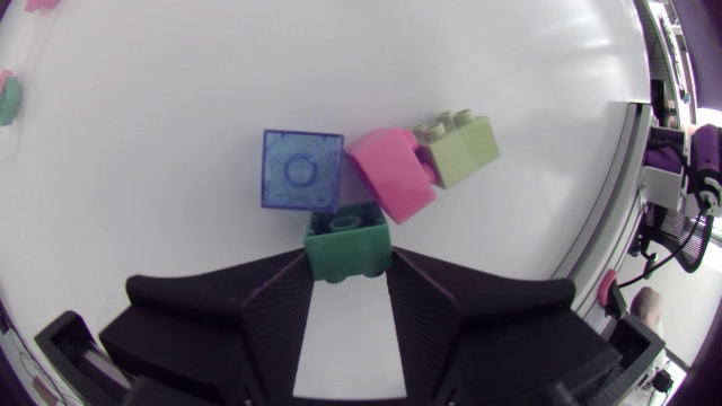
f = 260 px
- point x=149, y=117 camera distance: 0.10m
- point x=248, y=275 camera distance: 0.06m
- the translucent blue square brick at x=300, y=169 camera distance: 0.10m
